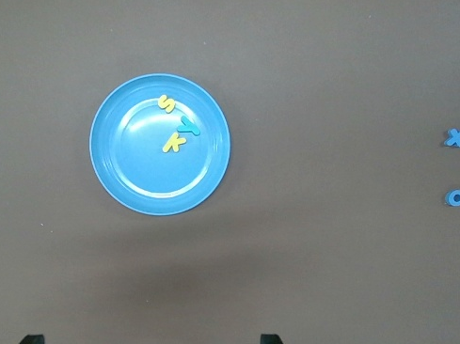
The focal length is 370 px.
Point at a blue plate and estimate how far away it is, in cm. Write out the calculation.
Position in the image: (160, 154)
Edges: (89, 144), (230, 144)
Span in pixels = 230 - 89 = 141 px
Real span ≈ 19.7 cm
Distance from the camera = focal length * real span / span in pixels = 370 * 19.7 / 141 = 51.7 cm
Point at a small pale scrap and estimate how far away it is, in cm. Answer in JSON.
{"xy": [175, 140], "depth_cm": 52.5}
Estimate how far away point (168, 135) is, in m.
0.525
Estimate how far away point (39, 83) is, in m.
0.520
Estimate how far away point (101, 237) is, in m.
0.557
